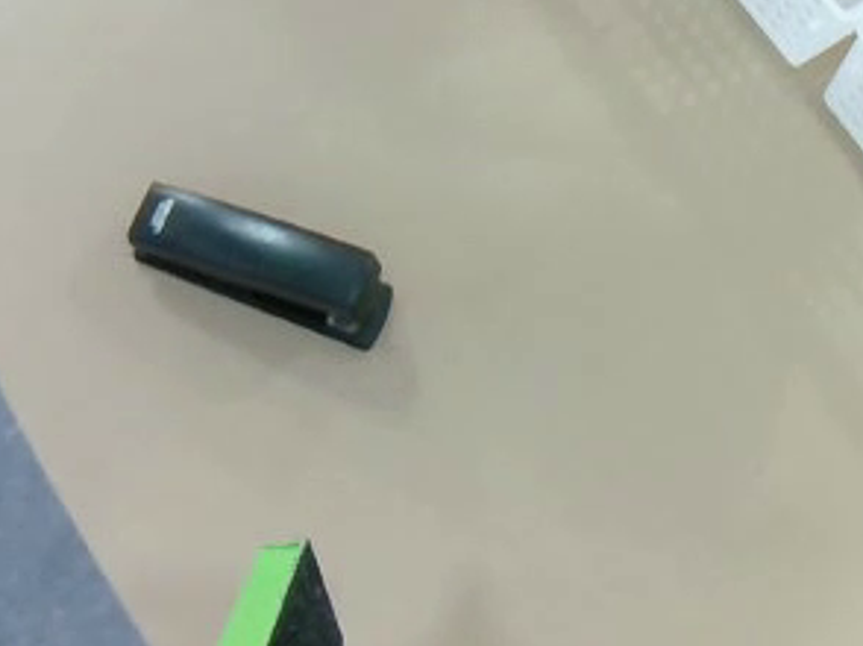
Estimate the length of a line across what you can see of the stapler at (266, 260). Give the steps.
True size ≈ 11.9 cm
Endpoints: (139, 210), (387, 309)
Size in pixels = sqrt((387 - 139)^2 + (309 - 210)^2) = 267 px
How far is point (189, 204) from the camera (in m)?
0.45
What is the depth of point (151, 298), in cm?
47.3
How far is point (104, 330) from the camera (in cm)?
46.5
